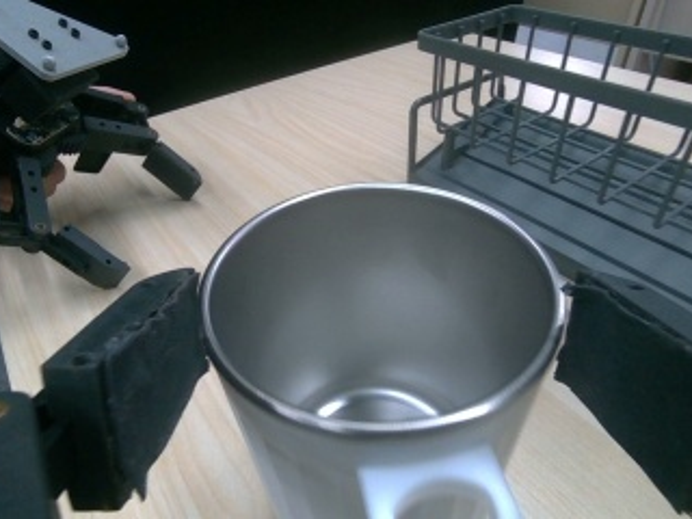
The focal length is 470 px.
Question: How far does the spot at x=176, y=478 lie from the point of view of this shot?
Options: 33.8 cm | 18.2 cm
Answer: 18.2 cm

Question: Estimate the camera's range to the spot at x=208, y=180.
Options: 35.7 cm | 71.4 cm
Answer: 35.7 cm

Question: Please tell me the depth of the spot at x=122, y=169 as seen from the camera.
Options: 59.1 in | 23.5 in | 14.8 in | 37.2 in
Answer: 14.8 in

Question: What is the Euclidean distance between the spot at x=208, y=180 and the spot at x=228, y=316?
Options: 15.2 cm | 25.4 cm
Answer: 25.4 cm

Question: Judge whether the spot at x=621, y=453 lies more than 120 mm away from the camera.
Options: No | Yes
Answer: Yes

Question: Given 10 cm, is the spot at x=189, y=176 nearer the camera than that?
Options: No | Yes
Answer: No

